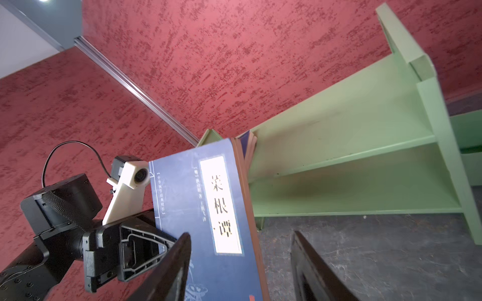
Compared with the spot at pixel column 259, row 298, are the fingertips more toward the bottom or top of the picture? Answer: Top.
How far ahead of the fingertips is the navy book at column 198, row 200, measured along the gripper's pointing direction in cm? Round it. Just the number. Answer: 8
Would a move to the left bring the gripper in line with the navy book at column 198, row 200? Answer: Yes.
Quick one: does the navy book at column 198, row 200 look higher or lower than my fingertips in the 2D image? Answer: Higher.
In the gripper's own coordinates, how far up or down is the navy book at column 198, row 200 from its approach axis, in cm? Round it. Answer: down: 5
